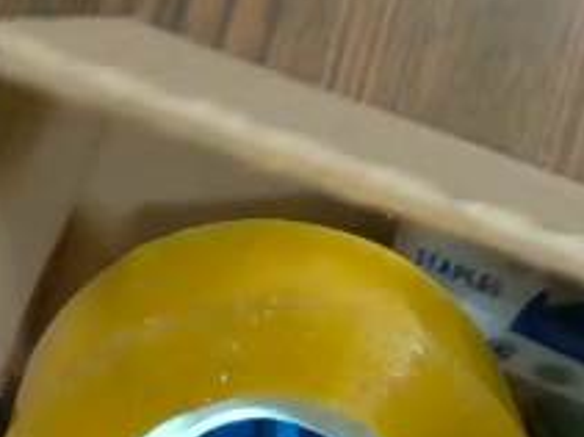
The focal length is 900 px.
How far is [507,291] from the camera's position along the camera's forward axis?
0.561 ft

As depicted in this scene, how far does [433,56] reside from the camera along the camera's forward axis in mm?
189

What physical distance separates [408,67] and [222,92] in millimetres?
89

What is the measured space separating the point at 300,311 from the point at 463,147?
0.340 ft

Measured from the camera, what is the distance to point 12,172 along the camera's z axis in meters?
0.129

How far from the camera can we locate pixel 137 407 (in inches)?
3.02

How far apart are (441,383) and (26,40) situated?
53mm

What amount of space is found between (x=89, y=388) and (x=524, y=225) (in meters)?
0.048

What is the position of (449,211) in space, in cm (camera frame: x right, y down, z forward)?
(1.6, -0.1, 9.4)

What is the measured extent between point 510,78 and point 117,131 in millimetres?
85

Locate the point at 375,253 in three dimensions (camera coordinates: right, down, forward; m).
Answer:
(0.008, 0.003, 0.091)

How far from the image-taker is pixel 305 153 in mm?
93

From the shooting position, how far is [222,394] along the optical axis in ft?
0.252

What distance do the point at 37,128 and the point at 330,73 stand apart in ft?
0.246

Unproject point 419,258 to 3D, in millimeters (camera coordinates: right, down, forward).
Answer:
(24, 7, 170)

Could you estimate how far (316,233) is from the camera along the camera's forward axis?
0.090 m

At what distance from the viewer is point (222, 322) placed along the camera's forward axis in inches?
2.97

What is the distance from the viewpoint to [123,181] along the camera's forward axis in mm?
194
